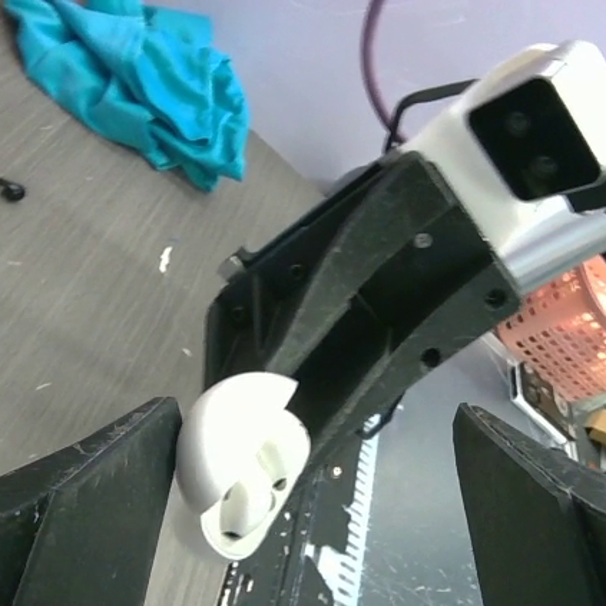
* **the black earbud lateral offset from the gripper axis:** Left by 23 centimetres
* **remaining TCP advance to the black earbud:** 27 centimetres
